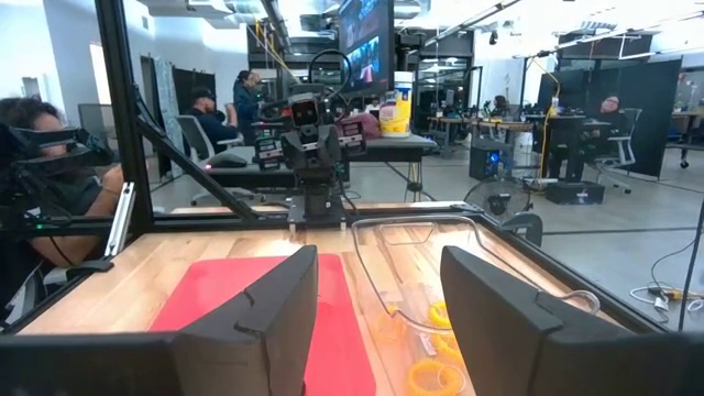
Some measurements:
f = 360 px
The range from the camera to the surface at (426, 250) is 0.64 metres.
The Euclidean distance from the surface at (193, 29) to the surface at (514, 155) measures 4.58 metres.
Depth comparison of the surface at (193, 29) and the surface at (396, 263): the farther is the surface at (193, 29).
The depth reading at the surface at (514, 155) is 4.64 metres.
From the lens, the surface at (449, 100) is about 5.28 metres away.
